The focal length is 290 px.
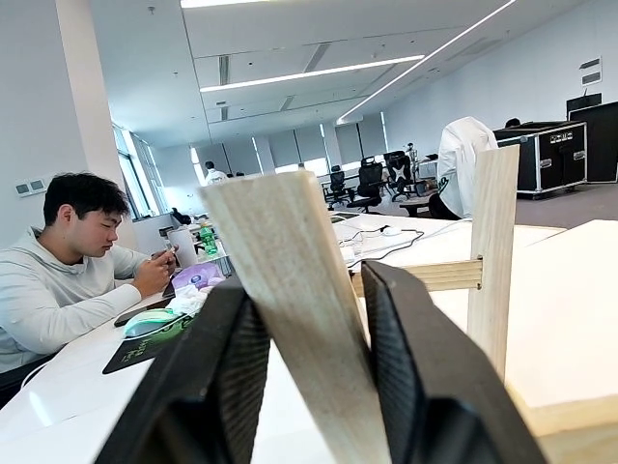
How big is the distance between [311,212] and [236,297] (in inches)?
1.17

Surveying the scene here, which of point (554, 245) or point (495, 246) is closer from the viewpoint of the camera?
point (495, 246)

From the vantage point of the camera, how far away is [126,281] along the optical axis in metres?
0.97

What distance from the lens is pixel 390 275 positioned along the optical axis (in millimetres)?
77

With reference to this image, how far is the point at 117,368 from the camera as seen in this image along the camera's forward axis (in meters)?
0.45

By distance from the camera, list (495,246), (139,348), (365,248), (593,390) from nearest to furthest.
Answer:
(495,246), (593,390), (139,348), (365,248)

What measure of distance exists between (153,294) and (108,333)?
230 mm

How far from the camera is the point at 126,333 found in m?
0.55

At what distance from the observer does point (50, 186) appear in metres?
0.82

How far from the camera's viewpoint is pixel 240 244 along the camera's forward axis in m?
0.07

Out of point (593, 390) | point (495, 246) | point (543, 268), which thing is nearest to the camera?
point (495, 246)

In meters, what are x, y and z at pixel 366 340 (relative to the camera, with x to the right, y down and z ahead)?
(0.014, 0.024, 0.079)

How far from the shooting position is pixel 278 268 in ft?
0.24

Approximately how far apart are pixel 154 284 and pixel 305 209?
0.87 meters

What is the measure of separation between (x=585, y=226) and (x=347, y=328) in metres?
0.63

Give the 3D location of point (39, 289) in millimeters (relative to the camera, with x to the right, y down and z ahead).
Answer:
(-721, 94, 759)

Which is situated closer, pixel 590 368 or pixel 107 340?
pixel 590 368

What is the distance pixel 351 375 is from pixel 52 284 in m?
1.00

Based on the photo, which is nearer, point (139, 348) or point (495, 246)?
point (495, 246)

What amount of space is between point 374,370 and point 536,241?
1.808ft

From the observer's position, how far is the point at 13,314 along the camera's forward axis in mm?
700

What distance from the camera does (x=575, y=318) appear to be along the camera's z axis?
0.31 metres

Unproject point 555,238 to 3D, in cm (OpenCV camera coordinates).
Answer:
(40.3, -2.5, 49.1)
